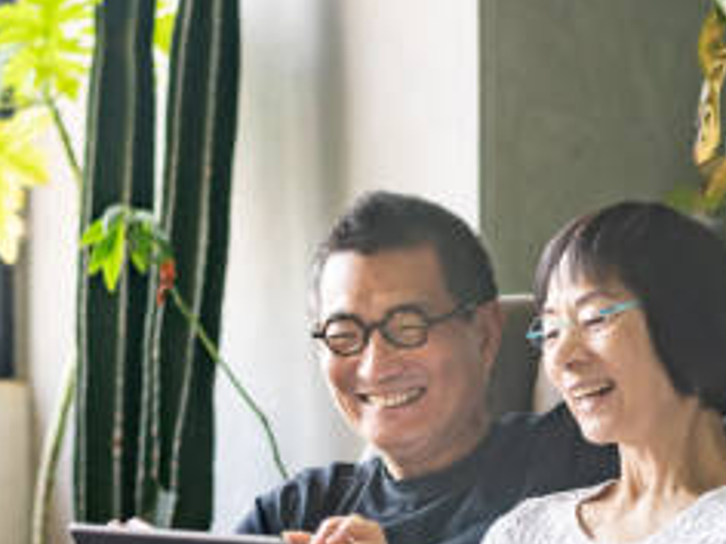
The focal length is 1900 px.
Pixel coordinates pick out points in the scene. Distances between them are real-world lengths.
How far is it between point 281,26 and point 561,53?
0.43 metres

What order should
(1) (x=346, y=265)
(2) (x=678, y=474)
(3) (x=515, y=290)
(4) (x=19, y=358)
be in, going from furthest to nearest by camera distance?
(4) (x=19, y=358) → (3) (x=515, y=290) → (1) (x=346, y=265) → (2) (x=678, y=474)

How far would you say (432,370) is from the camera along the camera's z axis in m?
1.72

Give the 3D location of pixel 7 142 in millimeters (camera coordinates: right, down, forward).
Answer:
(-497, -182, 2637)

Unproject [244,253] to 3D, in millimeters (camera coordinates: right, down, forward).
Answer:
(-162, -25, 2599)

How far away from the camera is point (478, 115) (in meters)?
2.23

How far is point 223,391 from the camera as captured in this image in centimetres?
260

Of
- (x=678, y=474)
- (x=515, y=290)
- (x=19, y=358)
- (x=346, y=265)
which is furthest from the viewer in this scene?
(x=19, y=358)

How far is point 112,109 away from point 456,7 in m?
0.46

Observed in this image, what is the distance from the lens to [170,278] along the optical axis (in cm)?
234

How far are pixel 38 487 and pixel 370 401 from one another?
1197 millimetres

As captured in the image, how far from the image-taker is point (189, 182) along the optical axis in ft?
7.82

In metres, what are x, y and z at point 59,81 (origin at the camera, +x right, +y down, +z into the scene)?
(-0.41, -0.26, 2.56)

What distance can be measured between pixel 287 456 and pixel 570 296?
106cm

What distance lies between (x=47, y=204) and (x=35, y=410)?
12.9 inches

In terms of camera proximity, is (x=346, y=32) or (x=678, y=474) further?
(x=346, y=32)

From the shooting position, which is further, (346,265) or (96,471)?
(96,471)

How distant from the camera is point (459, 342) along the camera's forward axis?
1.74 metres

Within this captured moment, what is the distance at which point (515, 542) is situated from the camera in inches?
62.0

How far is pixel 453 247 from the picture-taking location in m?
1.75

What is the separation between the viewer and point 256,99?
257 centimetres

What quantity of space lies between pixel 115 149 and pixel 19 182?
1.11 feet

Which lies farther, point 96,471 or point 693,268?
point 96,471
